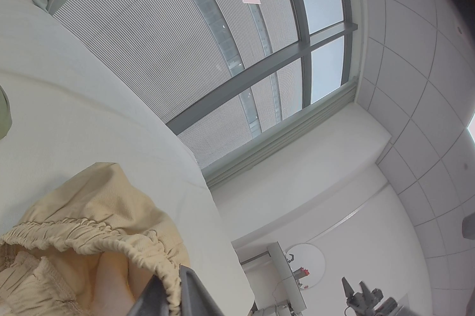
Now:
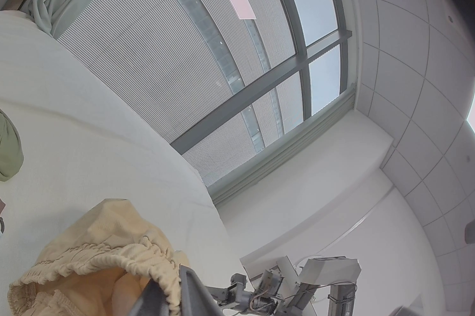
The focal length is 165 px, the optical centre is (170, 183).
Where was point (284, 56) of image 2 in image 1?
[287, 42]
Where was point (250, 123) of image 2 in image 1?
[248, 108]
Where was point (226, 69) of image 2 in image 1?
[227, 54]
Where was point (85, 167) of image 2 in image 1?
[75, 137]
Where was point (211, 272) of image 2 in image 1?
[203, 252]
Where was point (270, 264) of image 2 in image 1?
[261, 249]
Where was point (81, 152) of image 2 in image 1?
[72, 122]
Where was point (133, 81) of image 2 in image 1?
[130, 58]
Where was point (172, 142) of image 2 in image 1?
[168, 123]
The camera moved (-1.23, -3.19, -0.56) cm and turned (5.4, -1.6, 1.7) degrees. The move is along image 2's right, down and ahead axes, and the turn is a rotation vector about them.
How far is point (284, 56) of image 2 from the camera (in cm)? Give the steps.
Match in image 1: (287, 42)
Lens distortion: too large to triangulate
Depth by eye ≈ 113.5 cm
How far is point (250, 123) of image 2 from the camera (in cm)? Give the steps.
Match in image 1: (248, 108)
Lens distortion: too large to triangulate
Depth by eye ≈ 154.0 cm
